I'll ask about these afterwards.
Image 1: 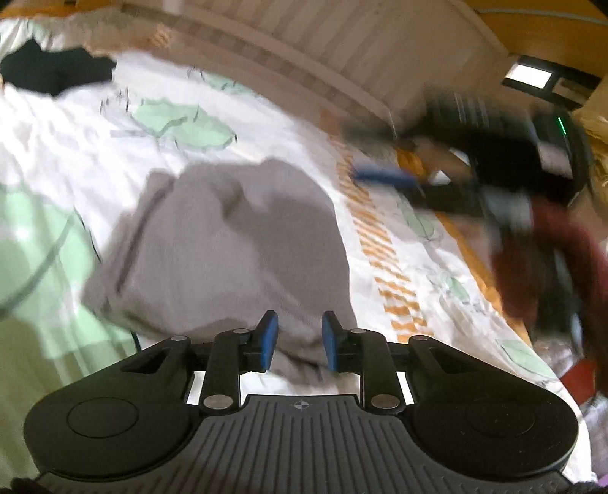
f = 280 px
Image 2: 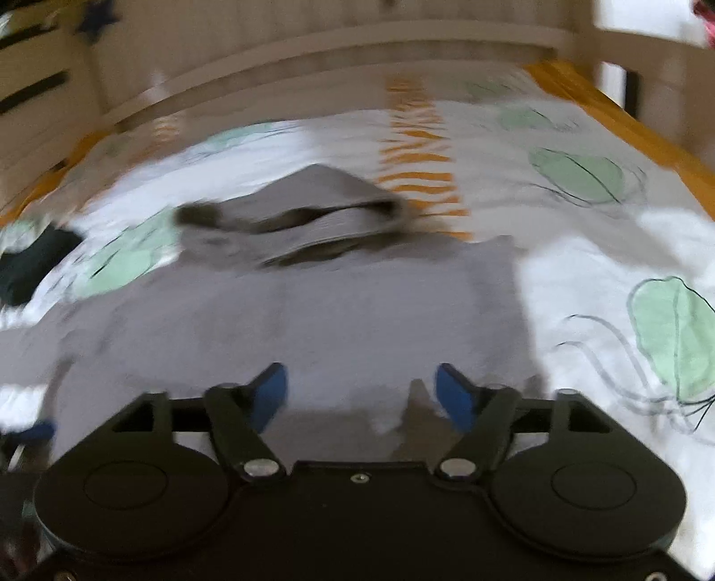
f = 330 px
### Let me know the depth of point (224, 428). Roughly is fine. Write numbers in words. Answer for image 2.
Seven centimetres.

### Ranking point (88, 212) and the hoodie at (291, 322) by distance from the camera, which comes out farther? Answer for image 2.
Point (88, 212).

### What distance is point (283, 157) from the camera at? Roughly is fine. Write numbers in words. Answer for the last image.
Fifty-two centimetres.

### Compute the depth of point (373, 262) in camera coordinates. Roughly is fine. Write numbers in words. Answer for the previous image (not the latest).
Forty-four centimetres.

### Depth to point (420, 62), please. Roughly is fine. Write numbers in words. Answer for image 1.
One hundred five centimetres.

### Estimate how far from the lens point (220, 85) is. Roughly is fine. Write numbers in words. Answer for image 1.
Seventy-five centimetres.

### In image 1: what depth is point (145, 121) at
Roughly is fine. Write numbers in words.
Thirty-nine centimetres.

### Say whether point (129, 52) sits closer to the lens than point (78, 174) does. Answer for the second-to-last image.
No.

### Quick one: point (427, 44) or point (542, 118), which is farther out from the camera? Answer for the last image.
Point (427, 44).

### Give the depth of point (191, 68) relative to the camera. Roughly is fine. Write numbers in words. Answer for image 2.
Eighty-nine centimetres.

